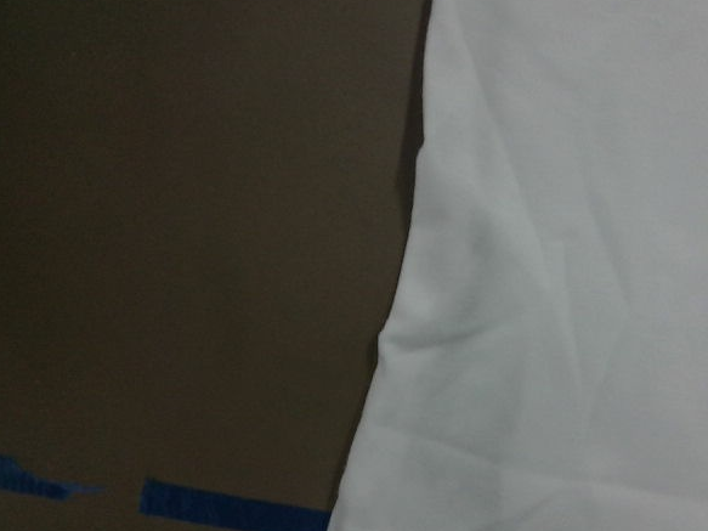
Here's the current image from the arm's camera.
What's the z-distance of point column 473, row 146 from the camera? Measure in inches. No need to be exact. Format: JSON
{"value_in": 6}

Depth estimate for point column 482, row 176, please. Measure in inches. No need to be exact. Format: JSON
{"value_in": 6}

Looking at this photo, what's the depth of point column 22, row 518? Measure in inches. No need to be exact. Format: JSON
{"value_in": 6}

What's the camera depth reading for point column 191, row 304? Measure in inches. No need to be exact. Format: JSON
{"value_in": 7}

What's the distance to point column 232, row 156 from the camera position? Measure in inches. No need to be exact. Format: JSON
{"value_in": 7}

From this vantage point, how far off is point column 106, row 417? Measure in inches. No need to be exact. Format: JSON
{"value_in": 6}

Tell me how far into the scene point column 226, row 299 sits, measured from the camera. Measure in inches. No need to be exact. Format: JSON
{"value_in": 7}

